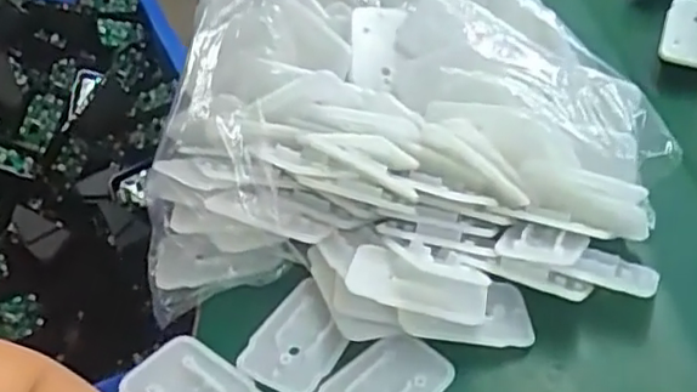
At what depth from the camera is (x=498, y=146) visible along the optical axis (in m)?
0.395

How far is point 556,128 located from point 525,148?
2.0cm

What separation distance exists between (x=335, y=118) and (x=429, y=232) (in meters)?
0.084

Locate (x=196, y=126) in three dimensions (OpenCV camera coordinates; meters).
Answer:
(-0.090, -0.042, 0.449)

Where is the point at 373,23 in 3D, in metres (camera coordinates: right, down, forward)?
(0.016, -0.108, 0.459)

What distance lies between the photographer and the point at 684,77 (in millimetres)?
520

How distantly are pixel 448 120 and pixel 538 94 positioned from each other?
0.169 feet

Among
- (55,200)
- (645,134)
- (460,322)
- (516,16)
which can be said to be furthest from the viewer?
(55,200)

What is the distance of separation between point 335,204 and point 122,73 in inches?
16.85

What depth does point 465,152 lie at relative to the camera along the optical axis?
0.399 metres

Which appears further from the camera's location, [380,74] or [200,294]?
[380,74]

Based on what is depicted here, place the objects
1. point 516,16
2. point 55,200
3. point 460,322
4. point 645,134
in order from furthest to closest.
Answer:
point 55,200 → point 516,16 → point 645,134 → point 460,322

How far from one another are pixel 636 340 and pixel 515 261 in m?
0.070

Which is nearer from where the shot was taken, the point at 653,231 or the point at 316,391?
the point at 316,391

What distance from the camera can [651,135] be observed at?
392mm

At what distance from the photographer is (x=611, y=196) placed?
382mm

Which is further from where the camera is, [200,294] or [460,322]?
[200,294]

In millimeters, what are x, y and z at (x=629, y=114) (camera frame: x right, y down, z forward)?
(155, -45, 397)

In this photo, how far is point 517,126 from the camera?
0.391m

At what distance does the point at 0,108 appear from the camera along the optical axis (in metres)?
0.718

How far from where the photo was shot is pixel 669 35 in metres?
0.521

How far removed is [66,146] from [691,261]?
1.717ft

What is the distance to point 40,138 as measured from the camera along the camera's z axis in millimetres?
696
